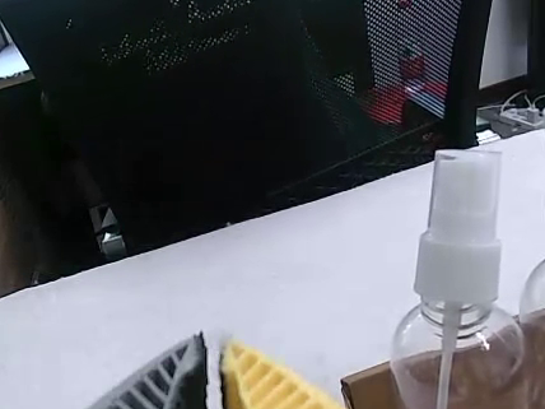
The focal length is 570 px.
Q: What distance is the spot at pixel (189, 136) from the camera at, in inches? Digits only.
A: 25.1
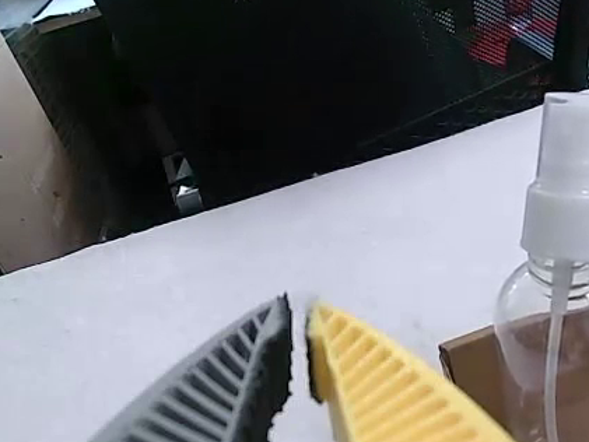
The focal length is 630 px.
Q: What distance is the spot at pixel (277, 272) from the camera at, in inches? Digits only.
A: 15.6
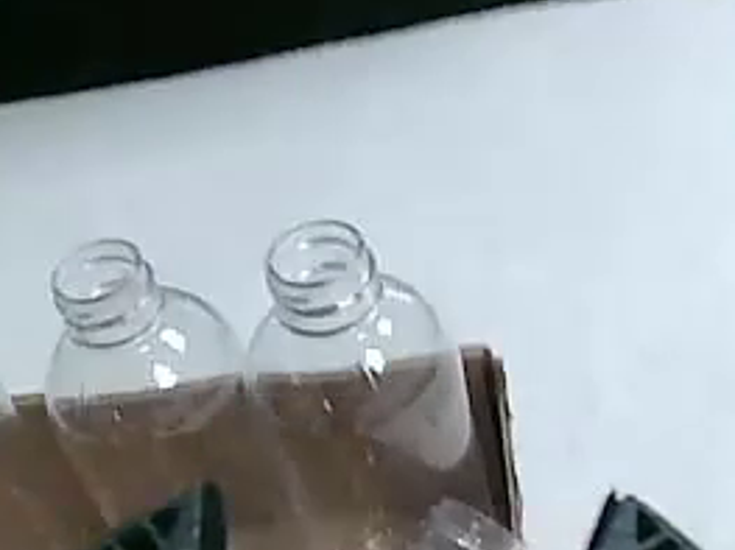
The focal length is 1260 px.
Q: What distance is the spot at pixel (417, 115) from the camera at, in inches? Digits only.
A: 18.7
